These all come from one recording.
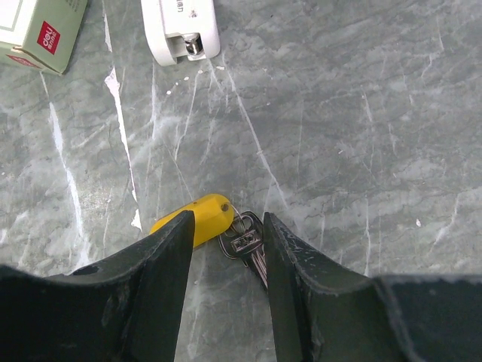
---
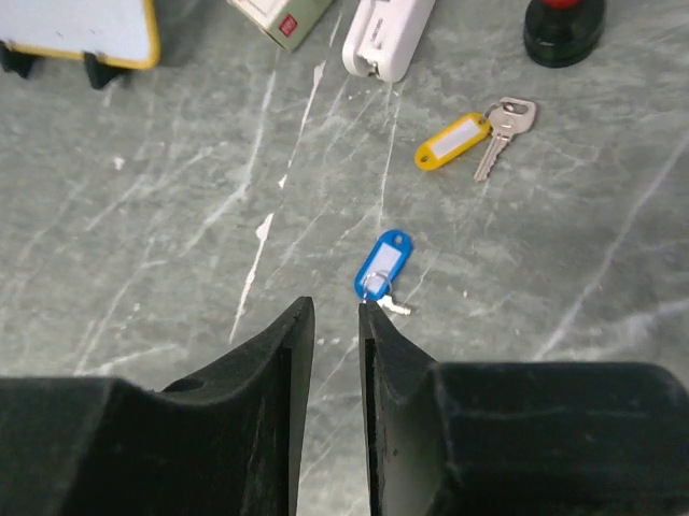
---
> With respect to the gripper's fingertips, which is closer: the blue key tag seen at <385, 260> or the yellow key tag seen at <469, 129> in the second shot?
the blue key tag
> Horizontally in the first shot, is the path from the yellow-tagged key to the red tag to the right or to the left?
left
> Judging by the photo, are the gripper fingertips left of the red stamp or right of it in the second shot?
right
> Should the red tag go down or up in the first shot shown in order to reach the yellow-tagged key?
down
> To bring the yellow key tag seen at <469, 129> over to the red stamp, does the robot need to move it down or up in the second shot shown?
up
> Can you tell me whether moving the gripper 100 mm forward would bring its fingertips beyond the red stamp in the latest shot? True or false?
false
